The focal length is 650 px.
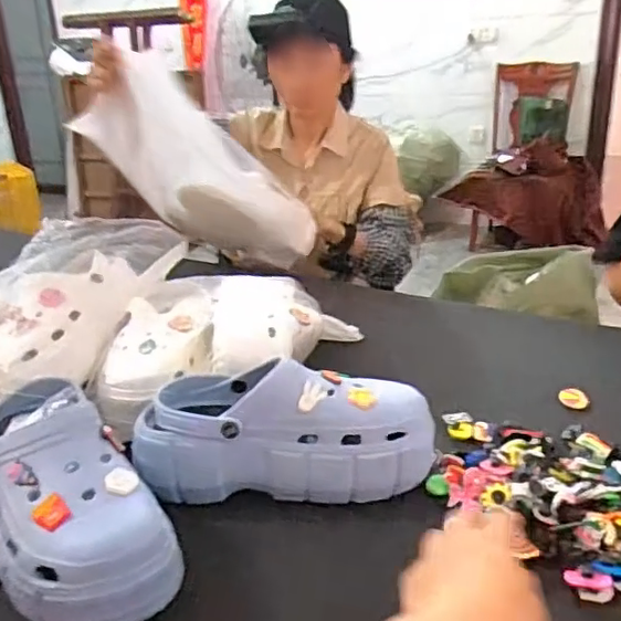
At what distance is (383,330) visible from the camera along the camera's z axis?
2.926 feet

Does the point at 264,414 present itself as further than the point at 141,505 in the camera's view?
Yes

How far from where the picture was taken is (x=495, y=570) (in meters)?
0.370

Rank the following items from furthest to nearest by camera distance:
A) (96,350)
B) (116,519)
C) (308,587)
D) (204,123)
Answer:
(204,123) → (96,350) → (308,587) → (116,519)

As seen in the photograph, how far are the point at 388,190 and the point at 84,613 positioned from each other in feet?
3.420

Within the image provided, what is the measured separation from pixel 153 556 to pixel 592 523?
0.332 metres

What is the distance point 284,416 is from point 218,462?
7.1 cm

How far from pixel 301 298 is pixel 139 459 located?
0.295 m

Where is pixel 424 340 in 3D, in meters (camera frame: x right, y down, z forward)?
(0.154, 0.041, 0.880)

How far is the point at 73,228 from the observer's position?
2.758 feet

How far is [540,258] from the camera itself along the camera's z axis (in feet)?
5.447

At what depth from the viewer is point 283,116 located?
4.502ft

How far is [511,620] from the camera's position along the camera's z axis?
0.349m

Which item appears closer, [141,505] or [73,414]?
[141,505]

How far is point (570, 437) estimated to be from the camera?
63.4cm

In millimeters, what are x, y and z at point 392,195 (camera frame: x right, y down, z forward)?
(167, -234, 1321)

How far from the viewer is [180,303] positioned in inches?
29.73

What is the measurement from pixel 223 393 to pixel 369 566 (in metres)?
0.202

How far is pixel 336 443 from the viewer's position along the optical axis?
0.548m

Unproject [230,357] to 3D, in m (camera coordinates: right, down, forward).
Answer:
(-0.077, 0.045, 0.624)

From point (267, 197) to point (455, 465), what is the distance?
605mm

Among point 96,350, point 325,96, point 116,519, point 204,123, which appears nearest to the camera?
point 116,519
